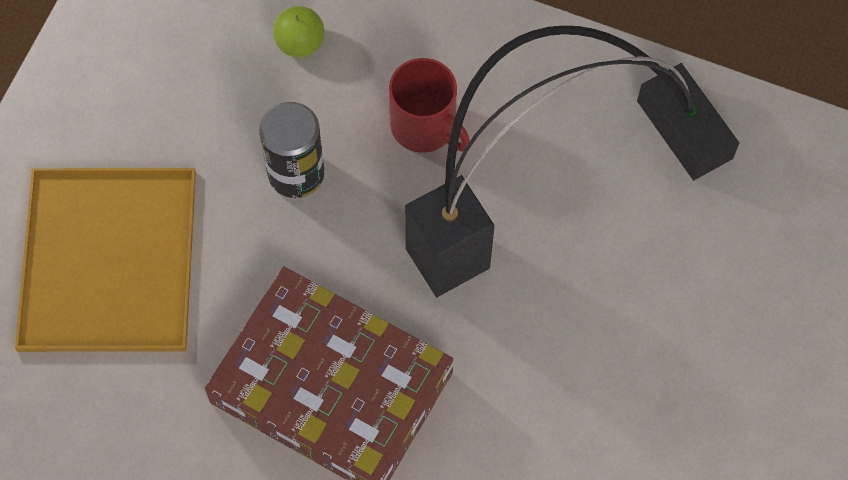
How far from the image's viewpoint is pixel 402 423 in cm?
180.7

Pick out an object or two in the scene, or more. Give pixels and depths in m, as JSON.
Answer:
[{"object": "mug", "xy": [424, 98], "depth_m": 2.013}, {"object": "can", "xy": [292, 149], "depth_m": 1.856}]

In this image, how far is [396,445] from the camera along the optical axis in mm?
1798

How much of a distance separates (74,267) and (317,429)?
35.3cm

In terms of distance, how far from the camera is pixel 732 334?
75.06 inches

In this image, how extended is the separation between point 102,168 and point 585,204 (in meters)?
0.558

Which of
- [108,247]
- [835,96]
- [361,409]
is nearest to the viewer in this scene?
[361,409]

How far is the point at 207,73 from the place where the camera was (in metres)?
2.029

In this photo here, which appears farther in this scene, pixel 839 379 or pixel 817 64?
pixel 817 64

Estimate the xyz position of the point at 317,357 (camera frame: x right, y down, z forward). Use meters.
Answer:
(-0.114, 0.126, 1.835)

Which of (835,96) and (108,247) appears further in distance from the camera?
(835,96)

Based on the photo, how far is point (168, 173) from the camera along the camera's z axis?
1975mm

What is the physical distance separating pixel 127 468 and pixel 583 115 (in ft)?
2.177

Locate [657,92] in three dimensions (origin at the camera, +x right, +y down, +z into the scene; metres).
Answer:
(0.269, -0.170, 1.968)

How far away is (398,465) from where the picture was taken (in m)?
1.847

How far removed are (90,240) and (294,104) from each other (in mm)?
288

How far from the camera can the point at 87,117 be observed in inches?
78.98

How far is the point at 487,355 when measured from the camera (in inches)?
74.63
